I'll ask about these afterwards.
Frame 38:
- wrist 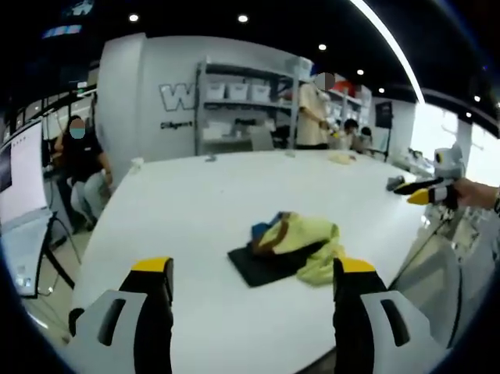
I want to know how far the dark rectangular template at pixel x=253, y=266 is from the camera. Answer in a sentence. I'd say 31.3 centimetres.
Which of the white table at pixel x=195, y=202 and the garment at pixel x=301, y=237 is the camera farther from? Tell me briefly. The white table, I'd say.
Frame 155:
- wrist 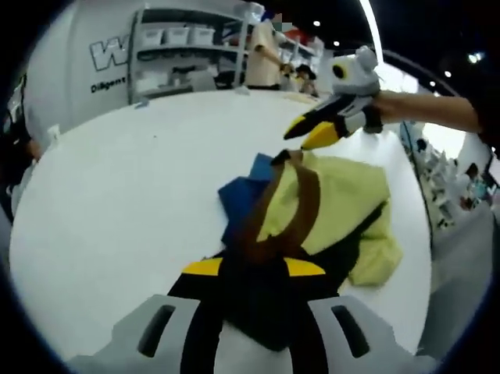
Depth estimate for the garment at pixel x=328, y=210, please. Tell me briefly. Around 13.6 centimetres.
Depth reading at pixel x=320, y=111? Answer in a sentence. It's about 23.0 centimetres away.
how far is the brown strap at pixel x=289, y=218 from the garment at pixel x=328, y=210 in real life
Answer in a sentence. The distance is about 3.6 centimetres.
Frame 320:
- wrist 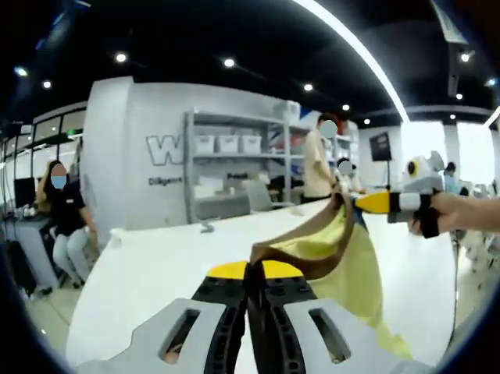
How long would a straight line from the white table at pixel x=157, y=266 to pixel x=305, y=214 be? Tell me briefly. approx 92.4 centimetres
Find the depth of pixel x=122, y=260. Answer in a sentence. That's 44.0 centimetres.
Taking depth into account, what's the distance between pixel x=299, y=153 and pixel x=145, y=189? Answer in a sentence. It comes to 267.3 centimetres.
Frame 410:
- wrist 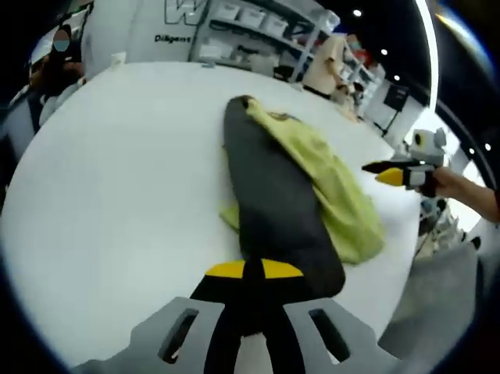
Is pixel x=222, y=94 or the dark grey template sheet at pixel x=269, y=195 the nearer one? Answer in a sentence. The dark grey template sheet at pixel x=269, y=195 is closer.
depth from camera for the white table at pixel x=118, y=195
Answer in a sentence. The depth is 12.4 centimetres.
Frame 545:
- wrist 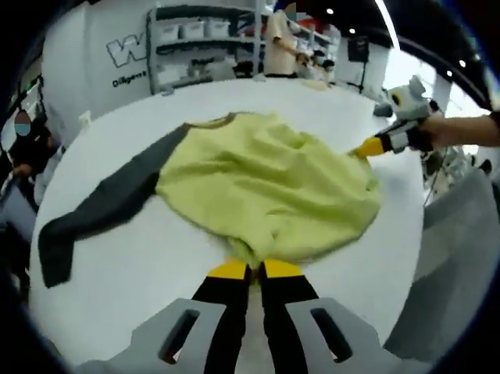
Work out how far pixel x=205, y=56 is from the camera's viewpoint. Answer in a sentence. I'd say 202.3 centimetres.
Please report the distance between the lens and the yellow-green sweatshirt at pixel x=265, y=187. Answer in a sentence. That's 19.5 centimetres.
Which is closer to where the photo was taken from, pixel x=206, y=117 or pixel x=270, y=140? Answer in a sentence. Pretty sure it's pixel x=270, y=140.
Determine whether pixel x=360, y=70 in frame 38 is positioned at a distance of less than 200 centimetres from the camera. No.
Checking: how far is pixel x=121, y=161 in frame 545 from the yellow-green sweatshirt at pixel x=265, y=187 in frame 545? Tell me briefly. About 28.4 centimetres, straight-line.
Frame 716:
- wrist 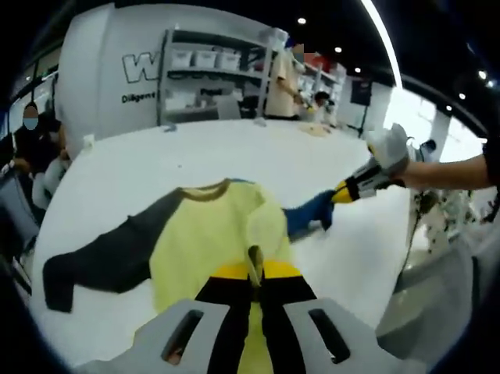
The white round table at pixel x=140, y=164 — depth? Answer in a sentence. That's 44.6 centimetres.
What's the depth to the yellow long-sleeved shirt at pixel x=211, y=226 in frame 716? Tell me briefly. 28.7 centimetres.
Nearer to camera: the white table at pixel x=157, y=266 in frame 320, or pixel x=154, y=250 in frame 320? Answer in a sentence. That would be the white table at pixel x=157, y=266 in frame 320.
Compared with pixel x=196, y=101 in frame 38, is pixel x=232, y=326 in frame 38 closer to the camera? Yes.
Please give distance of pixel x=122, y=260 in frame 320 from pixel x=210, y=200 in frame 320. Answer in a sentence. I get 156.9 centimetres.
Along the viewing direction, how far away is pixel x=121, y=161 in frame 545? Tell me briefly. About 24.9 centimetres from the camera.
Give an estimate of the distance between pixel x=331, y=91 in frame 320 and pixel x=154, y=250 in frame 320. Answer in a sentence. That's roughly 447.5 centimetres.
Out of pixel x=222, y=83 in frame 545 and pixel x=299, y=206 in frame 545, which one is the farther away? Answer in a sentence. Pixel x=222, y=83 in frame 545 is farther.
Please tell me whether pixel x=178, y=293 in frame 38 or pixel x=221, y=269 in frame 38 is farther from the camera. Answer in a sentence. Pixel x=221, y=269 in frame 38 is further away.
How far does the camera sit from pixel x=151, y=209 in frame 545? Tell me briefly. 17.7 centimetres, roughly.
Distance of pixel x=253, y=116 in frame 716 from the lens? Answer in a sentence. The depth is 248.6 centimetres.
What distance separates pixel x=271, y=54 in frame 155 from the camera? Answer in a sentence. Its depth is about 107.2 centimetres.
